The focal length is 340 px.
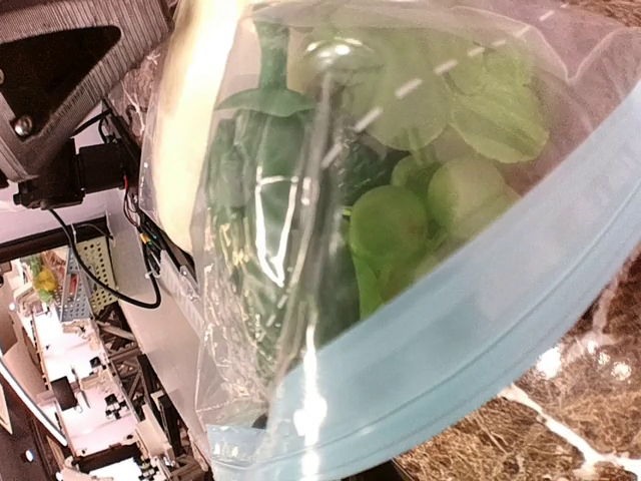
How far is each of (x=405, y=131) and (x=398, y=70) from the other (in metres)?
0.023

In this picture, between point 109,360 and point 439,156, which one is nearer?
point 439,156

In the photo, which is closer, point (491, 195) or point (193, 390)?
point (491, 195)

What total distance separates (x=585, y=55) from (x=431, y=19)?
54 mm

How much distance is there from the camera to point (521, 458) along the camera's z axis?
0.108 m

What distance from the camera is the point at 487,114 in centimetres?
9.5

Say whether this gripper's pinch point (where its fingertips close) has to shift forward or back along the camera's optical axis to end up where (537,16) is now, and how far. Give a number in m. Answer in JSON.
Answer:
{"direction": "back", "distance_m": 0.021}

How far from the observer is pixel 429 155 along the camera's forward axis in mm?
105

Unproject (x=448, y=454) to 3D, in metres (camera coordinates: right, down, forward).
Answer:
(0.068, 0.105, 0.138)

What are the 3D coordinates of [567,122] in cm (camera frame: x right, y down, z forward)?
(7.7, -3.5, 7.9)

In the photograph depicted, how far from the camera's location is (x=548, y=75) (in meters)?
0.078

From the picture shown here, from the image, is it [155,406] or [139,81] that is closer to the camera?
[139,81]

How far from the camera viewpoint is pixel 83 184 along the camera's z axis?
0.358m

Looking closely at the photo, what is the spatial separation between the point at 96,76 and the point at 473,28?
12.1cm

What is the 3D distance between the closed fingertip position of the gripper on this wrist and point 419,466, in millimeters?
111

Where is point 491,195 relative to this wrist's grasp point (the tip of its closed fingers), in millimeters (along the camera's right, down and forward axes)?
(55, -66, 2)

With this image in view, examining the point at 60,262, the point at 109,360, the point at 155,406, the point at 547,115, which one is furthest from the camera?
the point at 109,360

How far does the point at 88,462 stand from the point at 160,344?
25.62 inches

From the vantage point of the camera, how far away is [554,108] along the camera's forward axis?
80 mm

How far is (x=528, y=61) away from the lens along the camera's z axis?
0.265 feet

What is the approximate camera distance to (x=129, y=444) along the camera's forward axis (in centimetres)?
79.0

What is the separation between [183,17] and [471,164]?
5.03 inches

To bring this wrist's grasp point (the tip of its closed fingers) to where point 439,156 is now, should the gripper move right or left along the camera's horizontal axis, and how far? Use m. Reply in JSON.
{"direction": "right", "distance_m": 0.041}

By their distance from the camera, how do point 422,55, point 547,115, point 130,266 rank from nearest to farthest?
point 547,115 < point 422,55 < point 130,266

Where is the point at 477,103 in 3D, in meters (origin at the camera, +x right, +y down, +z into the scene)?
(0.054, -0.044, 0.096)

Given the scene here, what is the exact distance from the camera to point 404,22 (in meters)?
0.104

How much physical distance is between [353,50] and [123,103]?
0.406 metres
